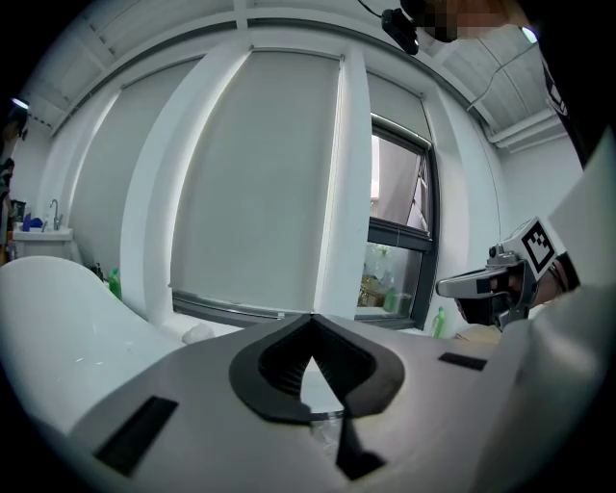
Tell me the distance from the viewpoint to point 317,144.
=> Close to 64.8 centimetres.
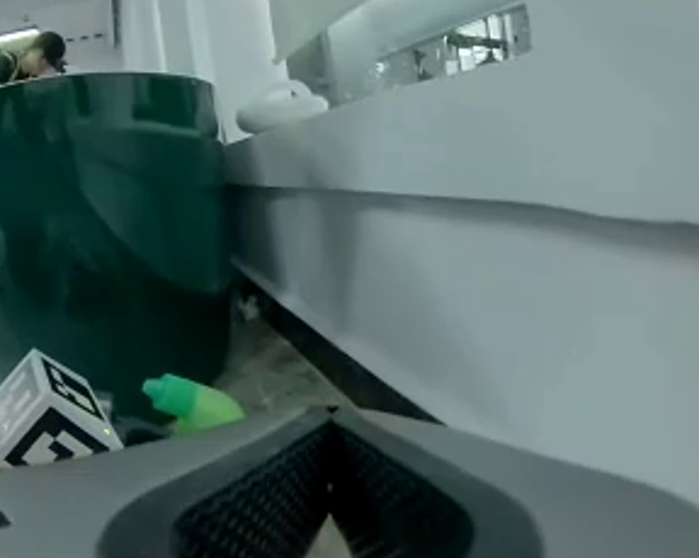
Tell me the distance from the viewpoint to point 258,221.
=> Close to 74.7 centimetres.
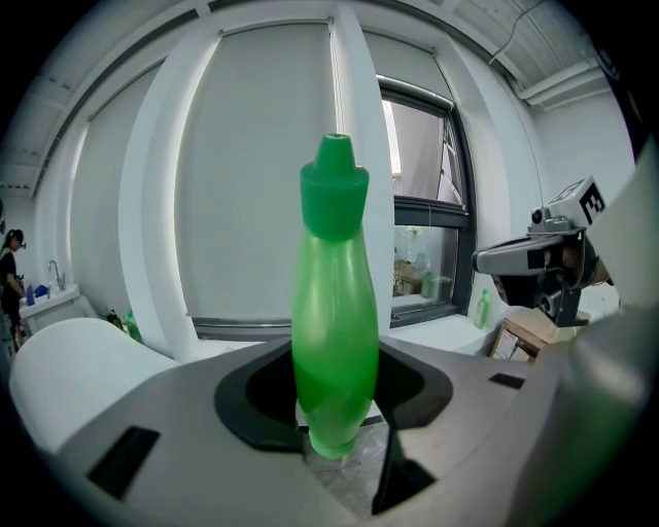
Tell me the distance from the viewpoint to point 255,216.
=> Close to 54.5 centimetres.
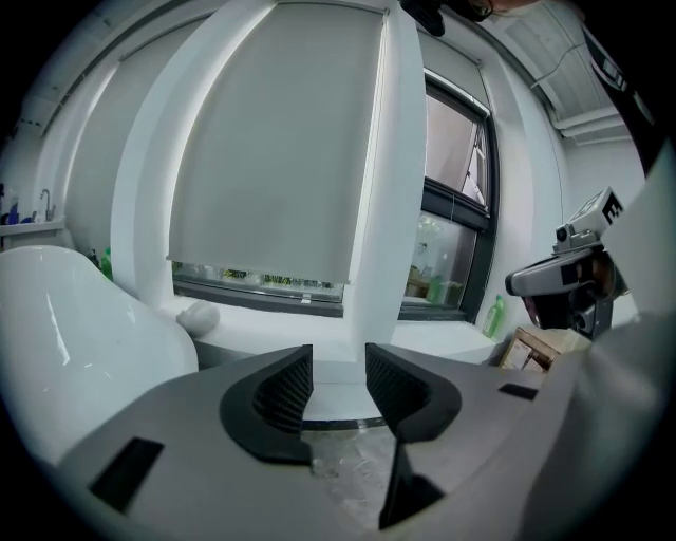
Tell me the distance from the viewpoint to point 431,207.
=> Close to 64.6 centimetres.
